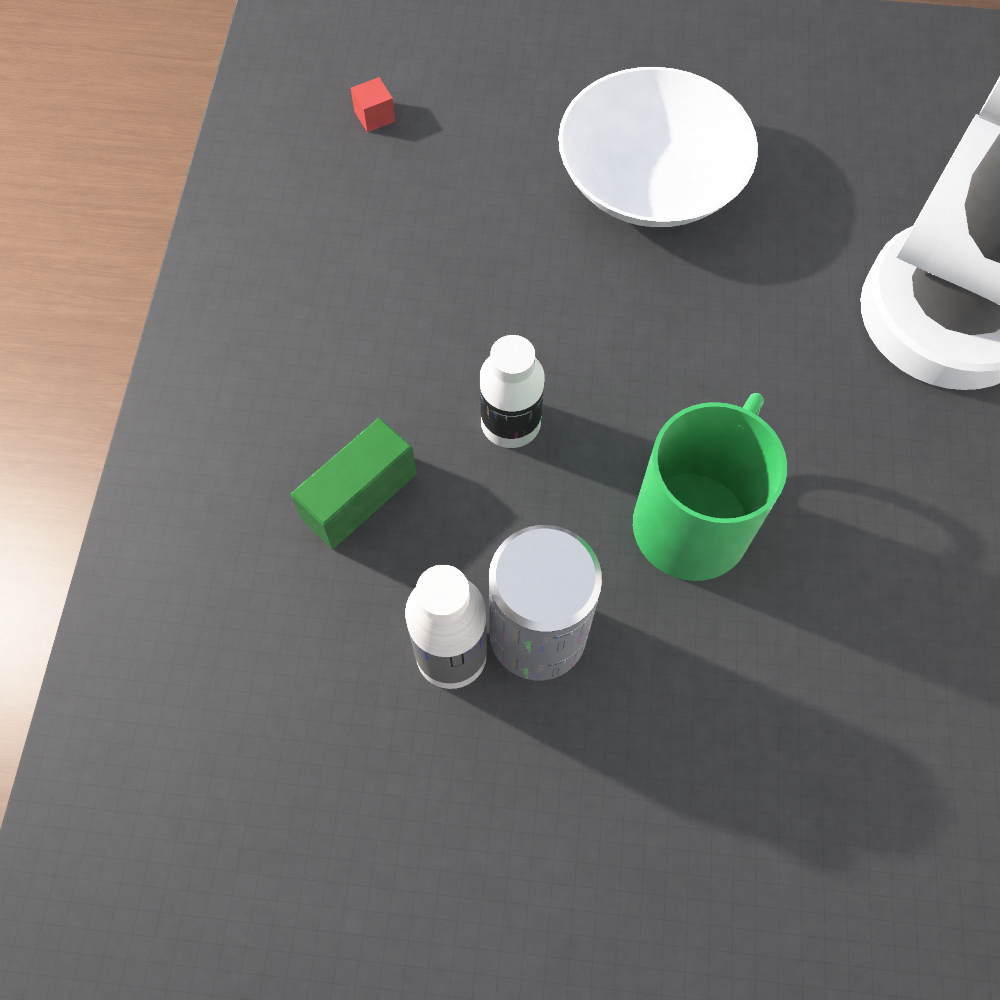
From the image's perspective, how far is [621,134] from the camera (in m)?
0.891

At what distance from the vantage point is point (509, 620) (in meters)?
0.607

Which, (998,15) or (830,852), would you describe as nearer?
(830,852)

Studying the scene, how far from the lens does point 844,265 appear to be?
33.39 inches

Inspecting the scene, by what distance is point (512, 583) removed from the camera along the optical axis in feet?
1.998

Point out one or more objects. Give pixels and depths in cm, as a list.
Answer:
- can (542, 601): 60.5 cm

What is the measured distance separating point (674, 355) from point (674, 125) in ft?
0.718

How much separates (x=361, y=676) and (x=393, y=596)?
0.197 ft

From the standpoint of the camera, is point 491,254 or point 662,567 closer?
point 662,567

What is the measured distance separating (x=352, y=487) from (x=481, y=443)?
114 mm

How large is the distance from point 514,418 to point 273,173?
0.329 metres

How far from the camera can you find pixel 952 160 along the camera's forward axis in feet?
2.250

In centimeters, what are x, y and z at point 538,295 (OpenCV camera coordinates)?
(3.1, -16.2, 83.5)

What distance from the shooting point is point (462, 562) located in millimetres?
744

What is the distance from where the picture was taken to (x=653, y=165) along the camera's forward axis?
2.899ft

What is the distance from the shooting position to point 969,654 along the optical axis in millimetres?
718

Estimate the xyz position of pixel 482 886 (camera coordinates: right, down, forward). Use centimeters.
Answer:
(-1.1, 24.1, 65.7)

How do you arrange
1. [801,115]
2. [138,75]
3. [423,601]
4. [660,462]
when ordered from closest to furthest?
[423,601], [660,462], [801,115], [138,75]
